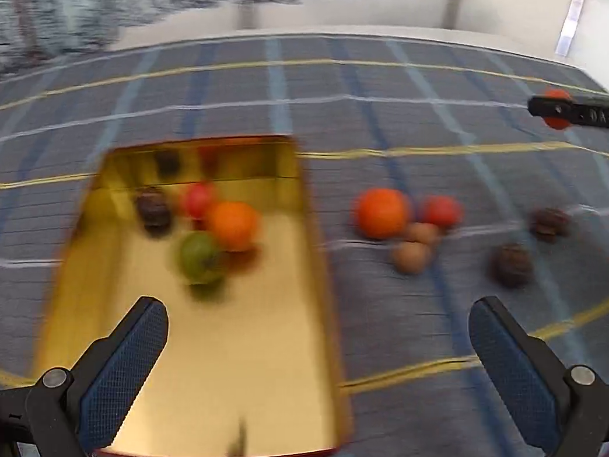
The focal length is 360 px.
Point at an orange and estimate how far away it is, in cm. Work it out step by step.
Location: (232, 222)
Endpoints: (205, 225), (259, 227)
Size in pixels = √((259 − 205)² + (227 − 225)²) = 54 px
Actual size ≈ 4.0 cm
Distance = focal length × actual size / size in pixels = 360 × 4.0 / 54 = 26.7 cm
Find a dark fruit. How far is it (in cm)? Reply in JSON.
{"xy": [511, 264], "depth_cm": 24.7}
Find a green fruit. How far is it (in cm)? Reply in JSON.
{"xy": [199, 253], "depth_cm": 22.8}
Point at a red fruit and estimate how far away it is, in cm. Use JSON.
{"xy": [443, 211], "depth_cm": 27.7}
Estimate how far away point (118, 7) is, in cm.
58.0
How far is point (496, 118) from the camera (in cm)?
43.7
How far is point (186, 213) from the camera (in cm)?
27.1
